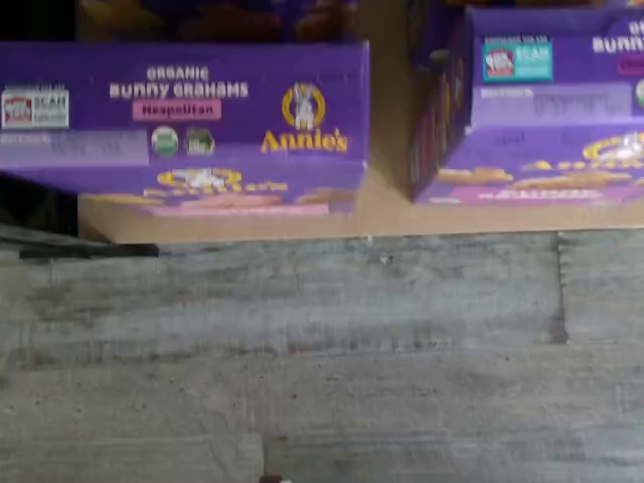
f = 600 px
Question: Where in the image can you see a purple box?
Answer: column 191, row 122

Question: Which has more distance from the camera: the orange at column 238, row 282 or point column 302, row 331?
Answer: Orange not visible

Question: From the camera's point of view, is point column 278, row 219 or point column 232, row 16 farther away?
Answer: Point column 278, row 219

